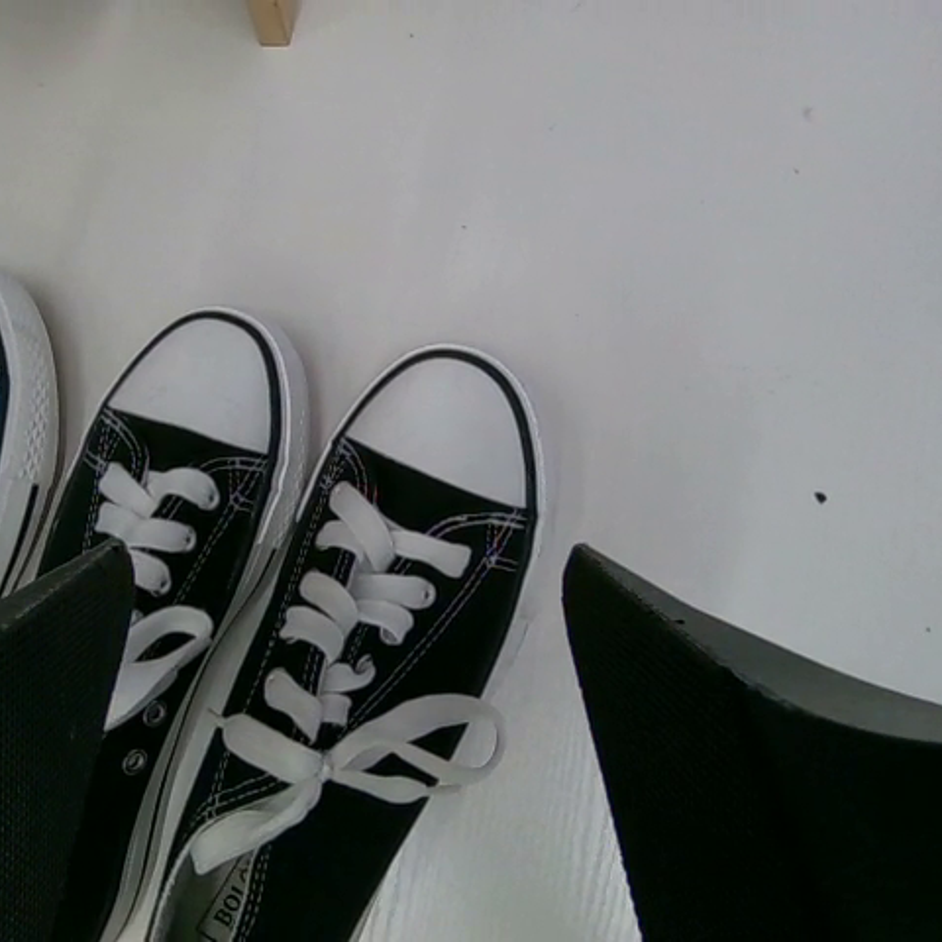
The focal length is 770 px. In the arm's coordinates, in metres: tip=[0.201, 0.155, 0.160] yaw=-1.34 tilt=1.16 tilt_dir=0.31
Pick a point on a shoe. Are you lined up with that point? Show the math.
Shoe: at (297, 789)
Going straight down, the gripper lands at: (401, 612)
Error right in the picture ≈ -0.026 m
Error up in the picture ≈ -0.050 m
Picture right, in the arm's axes = (cos(yaw), sin(yaw)) = (cos(-1.34), sin(-1.34)) = (0.229, -0.973)
Picture up, in the arm's axes = (-sin(yaw), cos(yaw)) = (0.973, 0.229)
Move = error right · picture right + error up · picture up = -0.026 · (0.229, -0.973) + (-0.050) · (0.973, 0.229) = (-0.055, 0.014) m
New position = tip + move = (0.201, 0.155) + (-0.055, 0.014) = (0.146, 0.169) m
Distance to move = √((-0.055)² + 0.014²) = 0.057 m
Lined up (within 0.02 m)? 0.057 ≥ 0.02, so no
